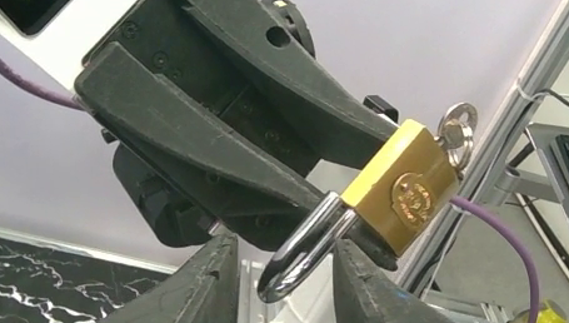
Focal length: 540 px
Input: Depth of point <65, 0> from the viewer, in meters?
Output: 0.199
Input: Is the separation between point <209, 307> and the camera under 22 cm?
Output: Yes.
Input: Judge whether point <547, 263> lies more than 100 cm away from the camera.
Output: Yes.
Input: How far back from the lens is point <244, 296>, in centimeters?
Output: 89.4
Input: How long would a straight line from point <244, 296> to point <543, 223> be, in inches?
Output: 114.9
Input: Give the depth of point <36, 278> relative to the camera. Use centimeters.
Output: 78.6
